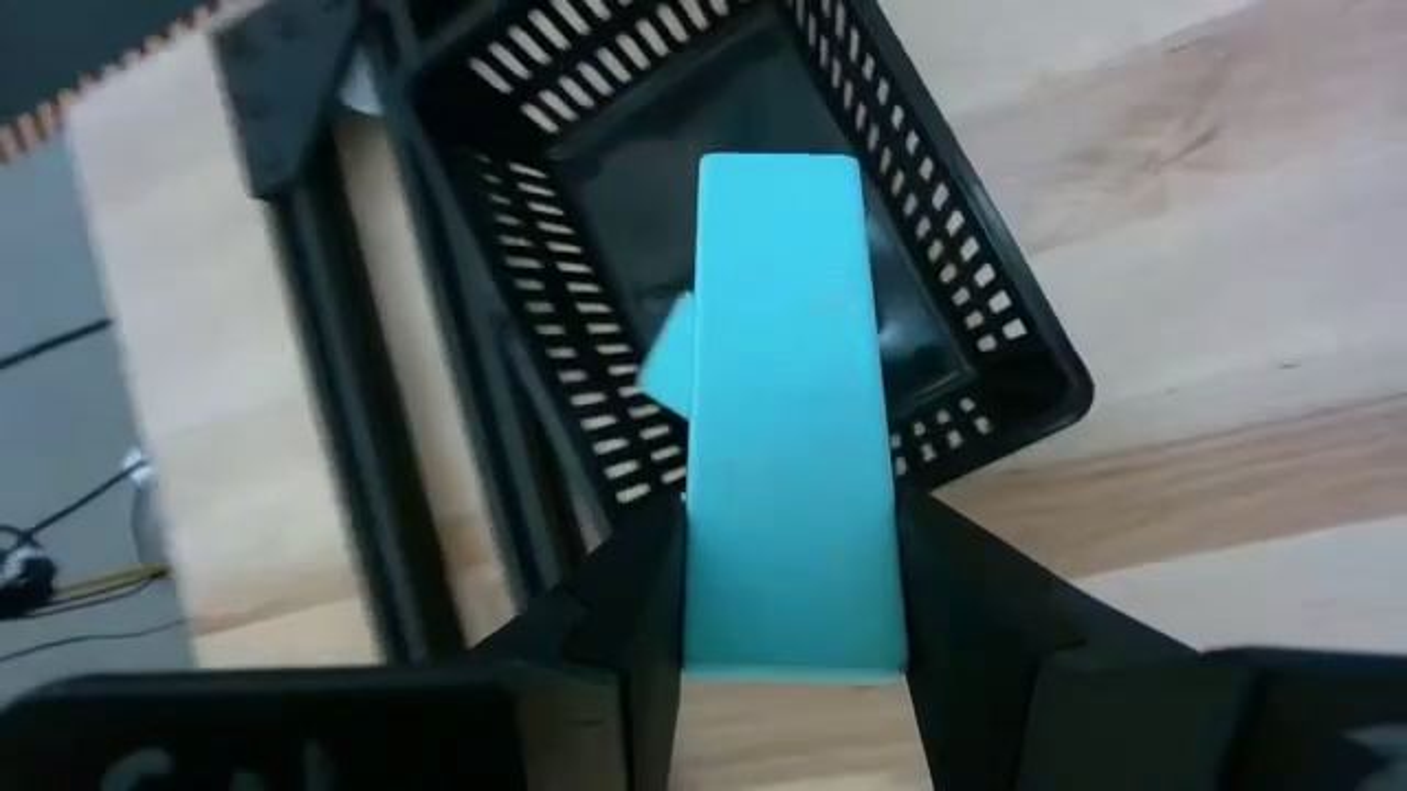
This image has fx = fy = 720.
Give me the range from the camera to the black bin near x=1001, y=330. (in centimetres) around 17.1 cm
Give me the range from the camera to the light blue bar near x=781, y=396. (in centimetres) around 10.5 cm
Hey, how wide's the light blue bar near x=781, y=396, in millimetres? around 28 mm
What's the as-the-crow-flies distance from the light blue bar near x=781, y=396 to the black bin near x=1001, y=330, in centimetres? around 9.0 cm
